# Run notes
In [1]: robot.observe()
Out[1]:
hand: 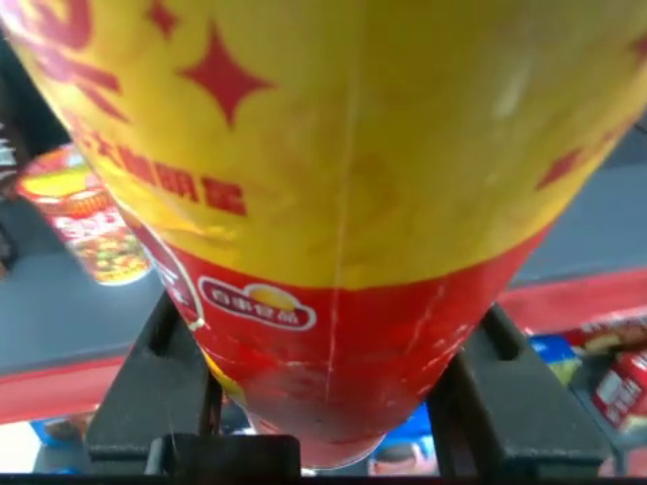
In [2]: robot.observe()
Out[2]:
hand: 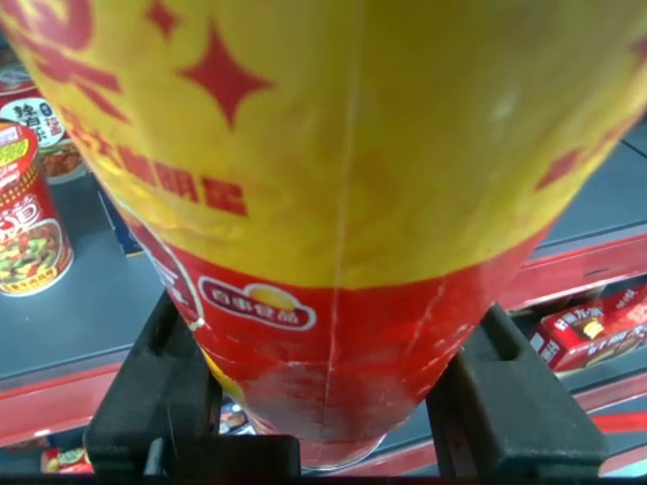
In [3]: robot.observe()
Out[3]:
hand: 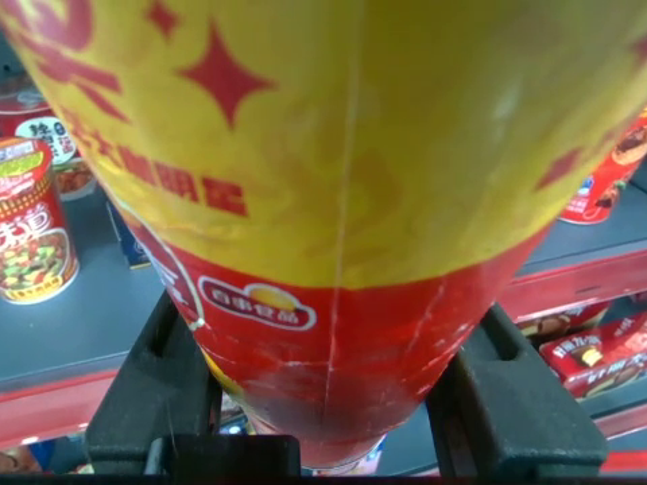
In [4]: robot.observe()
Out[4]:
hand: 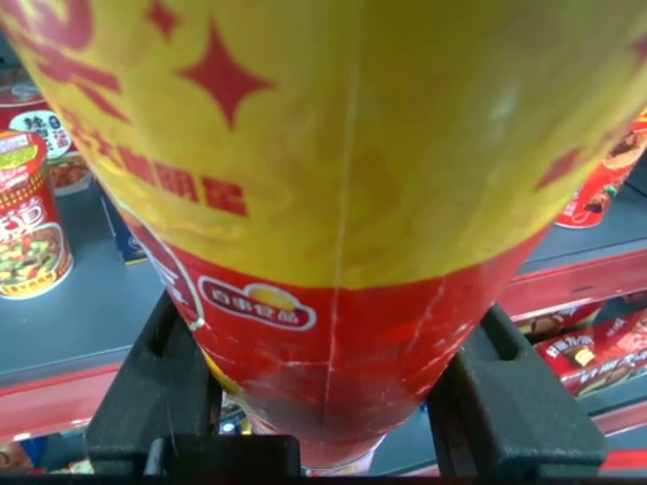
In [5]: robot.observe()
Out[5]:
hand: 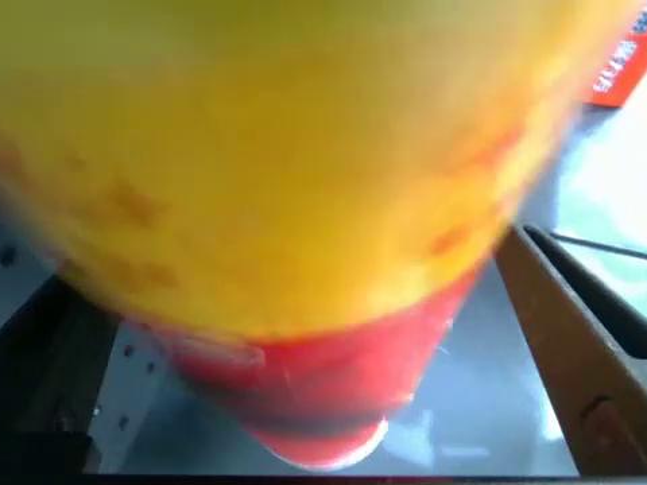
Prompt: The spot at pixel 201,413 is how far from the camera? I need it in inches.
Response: 7.3 inches

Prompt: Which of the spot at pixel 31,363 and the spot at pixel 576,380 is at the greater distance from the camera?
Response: the spot at pixel 576,380

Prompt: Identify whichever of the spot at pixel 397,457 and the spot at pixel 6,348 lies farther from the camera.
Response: the spot at pixel 397,457

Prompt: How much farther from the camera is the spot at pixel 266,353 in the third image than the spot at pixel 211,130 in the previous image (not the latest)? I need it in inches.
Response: 1.0 inches

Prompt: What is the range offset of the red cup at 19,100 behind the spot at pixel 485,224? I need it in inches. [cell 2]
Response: 11.3 inches

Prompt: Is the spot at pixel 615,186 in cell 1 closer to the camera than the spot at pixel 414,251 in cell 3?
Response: no

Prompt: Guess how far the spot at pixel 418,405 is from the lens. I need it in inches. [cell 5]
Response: 7.7 inches

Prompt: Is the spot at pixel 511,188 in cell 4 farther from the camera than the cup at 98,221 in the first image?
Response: no

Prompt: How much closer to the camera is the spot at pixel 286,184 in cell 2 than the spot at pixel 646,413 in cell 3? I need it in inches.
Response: 28.9 inches

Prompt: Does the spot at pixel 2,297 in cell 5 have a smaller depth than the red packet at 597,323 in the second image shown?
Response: yes

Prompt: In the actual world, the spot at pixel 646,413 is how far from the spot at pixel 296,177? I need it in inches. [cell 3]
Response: 37.3 inches

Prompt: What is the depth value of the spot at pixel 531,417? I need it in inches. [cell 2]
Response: 2.9 inches

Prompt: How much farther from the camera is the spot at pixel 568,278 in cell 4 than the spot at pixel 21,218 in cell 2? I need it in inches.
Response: 5.2 inches

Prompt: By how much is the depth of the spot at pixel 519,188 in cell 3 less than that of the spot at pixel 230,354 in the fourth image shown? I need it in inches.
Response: 1.0 inches

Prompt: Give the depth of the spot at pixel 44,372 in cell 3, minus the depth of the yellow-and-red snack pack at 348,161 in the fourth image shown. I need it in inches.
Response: 9.6 inches

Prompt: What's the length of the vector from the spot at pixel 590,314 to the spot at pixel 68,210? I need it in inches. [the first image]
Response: 16.6 inches

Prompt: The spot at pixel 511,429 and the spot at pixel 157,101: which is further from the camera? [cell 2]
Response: the spot at pixel 511,429

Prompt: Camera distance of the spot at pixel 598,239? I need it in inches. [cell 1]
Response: 16.1 inches

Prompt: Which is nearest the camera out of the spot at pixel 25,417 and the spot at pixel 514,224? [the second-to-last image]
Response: the spot at pixel 514,224

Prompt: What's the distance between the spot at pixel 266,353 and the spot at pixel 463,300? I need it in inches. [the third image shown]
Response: 1.1 inches

